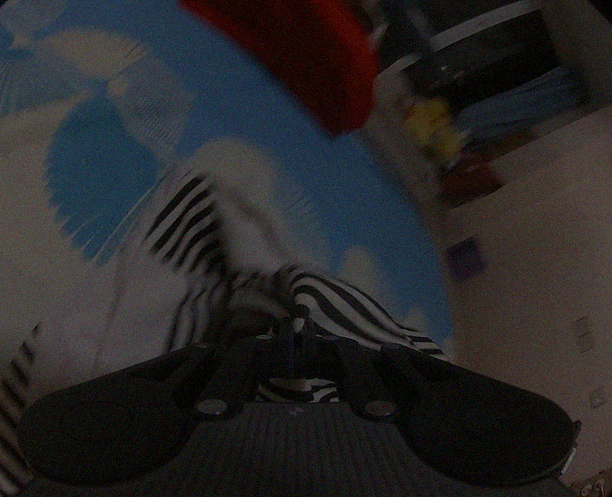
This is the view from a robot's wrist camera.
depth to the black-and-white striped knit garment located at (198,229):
26.4 cm
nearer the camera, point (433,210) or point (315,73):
point (315,73)
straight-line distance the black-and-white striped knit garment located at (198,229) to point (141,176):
8.4 cm
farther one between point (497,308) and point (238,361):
point (497,308)
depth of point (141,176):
24.8 cm
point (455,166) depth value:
137.3 cm
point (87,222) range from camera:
19.1 cm
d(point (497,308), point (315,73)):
138.5 cm
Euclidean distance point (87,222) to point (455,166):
164.7 cm
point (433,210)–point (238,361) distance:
158.8 cm
